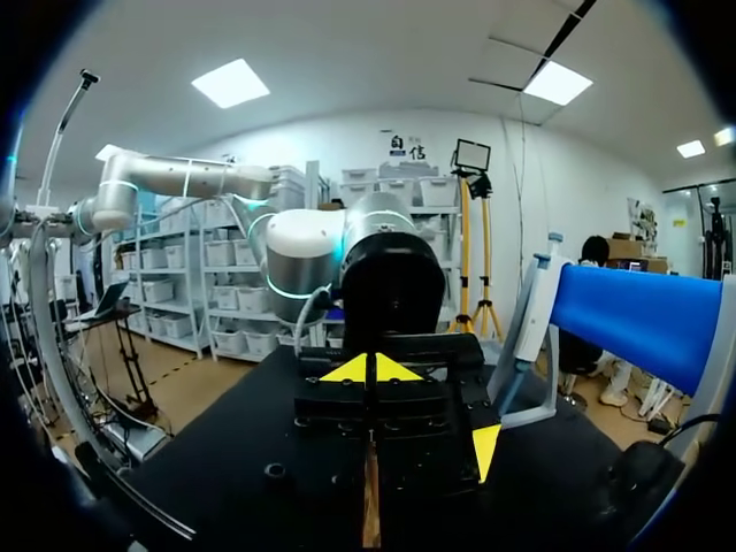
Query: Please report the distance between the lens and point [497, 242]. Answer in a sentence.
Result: It's 7.4 feet away.
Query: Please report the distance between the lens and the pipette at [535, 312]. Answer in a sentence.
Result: It's 0.7 feet away.
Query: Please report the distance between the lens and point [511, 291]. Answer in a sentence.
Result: It's 7.4 feet away.
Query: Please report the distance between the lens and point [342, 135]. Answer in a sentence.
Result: It's 7.5 feet away.
